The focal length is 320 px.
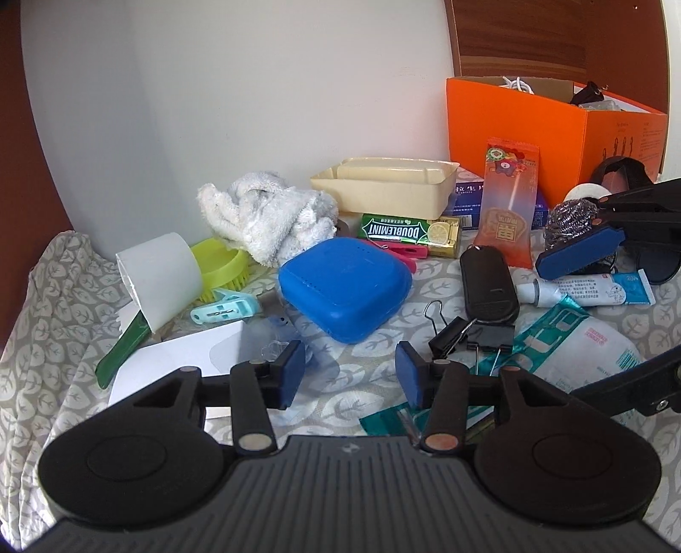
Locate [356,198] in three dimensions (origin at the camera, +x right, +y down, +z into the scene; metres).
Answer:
(0.010, -0.056, 0.202)

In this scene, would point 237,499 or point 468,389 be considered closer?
point 237,499

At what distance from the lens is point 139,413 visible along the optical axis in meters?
0.067

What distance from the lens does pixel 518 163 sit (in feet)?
0.618

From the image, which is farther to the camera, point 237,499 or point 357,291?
point 357,291

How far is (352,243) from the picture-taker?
177 mm

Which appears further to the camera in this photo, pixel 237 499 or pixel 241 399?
pixel 241 399

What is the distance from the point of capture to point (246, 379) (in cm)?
8.7

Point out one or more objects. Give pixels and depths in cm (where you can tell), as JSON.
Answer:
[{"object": "white towel", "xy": [266, 213], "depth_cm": 17.7}, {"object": "blue case", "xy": [345, 287], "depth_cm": 15.0}, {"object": "leaf cloth", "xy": [43, 332]}, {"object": "cream tray", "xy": [383, 187]}, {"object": "orange box", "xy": [515, 136]}, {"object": "black clips", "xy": [468, 336]}]

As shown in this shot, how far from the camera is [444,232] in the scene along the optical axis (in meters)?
0.183

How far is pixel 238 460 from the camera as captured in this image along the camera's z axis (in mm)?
61

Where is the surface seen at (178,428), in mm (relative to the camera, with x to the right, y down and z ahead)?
(-38, 34, 64)

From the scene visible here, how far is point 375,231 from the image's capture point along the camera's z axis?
0.203 meters

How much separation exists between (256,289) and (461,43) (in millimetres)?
334

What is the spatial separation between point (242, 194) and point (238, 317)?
77 millimetres

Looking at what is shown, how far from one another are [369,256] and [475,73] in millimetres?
305

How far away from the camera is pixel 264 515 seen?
0.044 m

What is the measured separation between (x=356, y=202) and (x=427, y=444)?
165 mm
